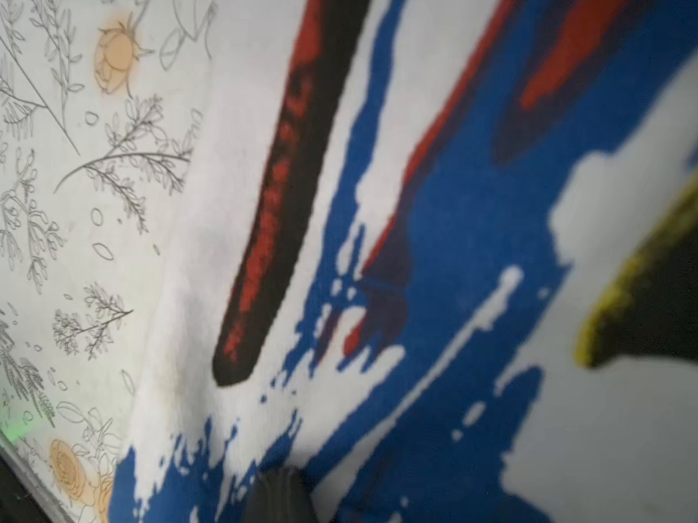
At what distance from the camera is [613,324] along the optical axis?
68 millimetres

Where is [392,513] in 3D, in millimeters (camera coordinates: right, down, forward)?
(9, 52, 84)

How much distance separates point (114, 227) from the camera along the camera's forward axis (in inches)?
4.51

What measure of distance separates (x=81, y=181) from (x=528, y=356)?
141mm

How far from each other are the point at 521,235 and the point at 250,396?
0.233 feet

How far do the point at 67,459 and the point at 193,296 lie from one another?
12.0 centimetres

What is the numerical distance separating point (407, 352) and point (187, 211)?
0.068 metres

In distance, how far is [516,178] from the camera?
0.066 m

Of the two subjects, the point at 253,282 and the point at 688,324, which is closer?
the point at 688,324

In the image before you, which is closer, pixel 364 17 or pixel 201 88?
pixel 364 17

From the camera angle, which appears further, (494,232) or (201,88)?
(201,88)

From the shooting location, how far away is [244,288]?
93 mm

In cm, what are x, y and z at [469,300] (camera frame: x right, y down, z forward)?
(2.1, 0.7, 7.2)

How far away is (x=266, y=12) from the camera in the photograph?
0.082 meters

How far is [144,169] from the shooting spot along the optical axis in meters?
0.106

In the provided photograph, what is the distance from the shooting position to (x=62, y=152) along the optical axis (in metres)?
0.120

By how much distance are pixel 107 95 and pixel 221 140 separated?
5.2cm

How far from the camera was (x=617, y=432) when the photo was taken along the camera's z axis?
0.070 metres

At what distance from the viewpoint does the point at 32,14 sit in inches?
4.63

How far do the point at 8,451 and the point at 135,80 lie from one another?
0.200 metres

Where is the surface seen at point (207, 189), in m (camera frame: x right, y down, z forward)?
(-0.038, -0.018, 0.095)
